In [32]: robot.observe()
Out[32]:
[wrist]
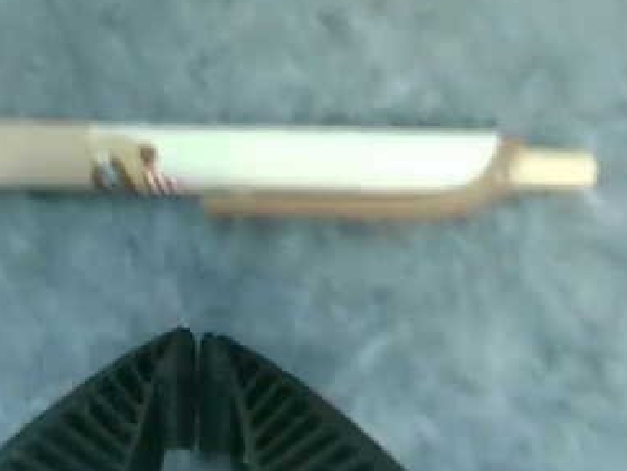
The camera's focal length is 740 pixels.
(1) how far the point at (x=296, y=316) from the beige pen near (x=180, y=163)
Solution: 3.4 cm
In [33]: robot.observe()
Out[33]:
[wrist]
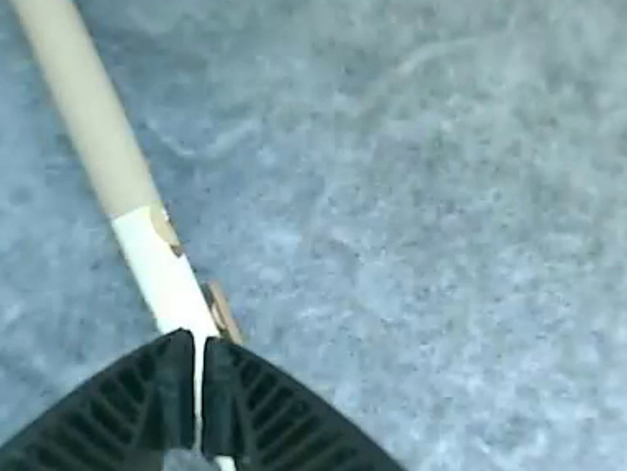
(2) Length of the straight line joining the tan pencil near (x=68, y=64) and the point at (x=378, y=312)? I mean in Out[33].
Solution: 7.3 cm
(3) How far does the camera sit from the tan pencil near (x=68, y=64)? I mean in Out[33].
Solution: 13.2 cm
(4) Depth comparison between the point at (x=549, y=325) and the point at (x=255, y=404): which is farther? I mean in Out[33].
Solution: the point at (x=549, y=325)
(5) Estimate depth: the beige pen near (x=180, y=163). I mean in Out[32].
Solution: 12.7 cm
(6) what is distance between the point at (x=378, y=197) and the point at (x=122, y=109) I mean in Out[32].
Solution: 5.0 cm
